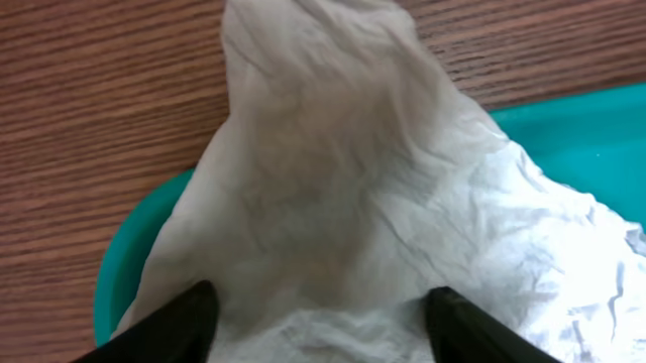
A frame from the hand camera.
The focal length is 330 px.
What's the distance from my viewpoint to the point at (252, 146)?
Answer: 3.5 in.
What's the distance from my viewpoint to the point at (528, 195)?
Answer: 3.4 in.
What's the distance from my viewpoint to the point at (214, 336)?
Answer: 3.7 in.
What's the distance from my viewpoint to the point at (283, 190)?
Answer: 3.6 in.
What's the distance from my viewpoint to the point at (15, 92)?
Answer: 4.2 in.
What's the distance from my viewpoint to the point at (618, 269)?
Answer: 3.6 in.
